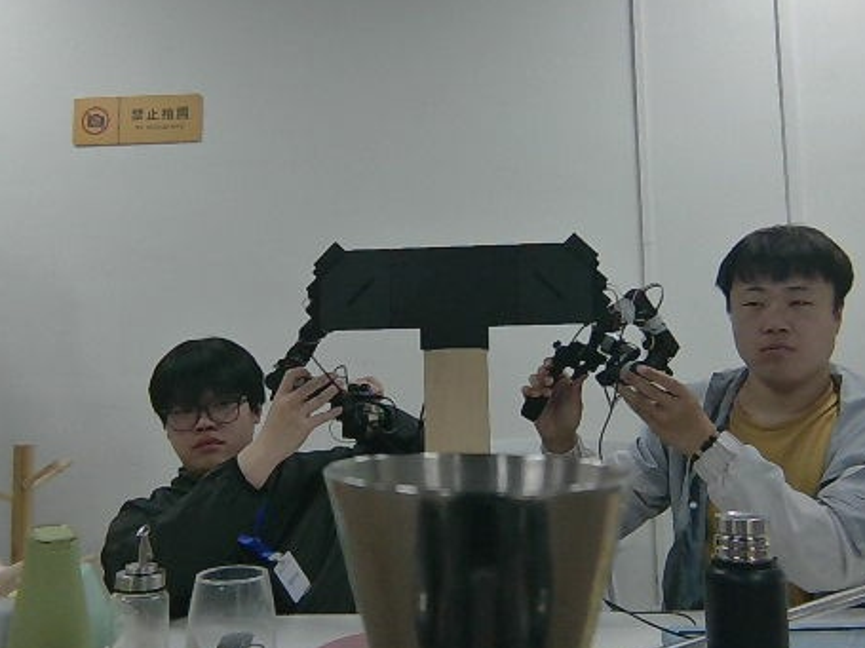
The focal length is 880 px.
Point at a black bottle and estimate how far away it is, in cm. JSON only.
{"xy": [744, 580], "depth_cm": 77.3}
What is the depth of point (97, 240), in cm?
266.2
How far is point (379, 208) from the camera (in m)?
2.63
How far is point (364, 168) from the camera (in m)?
2.65
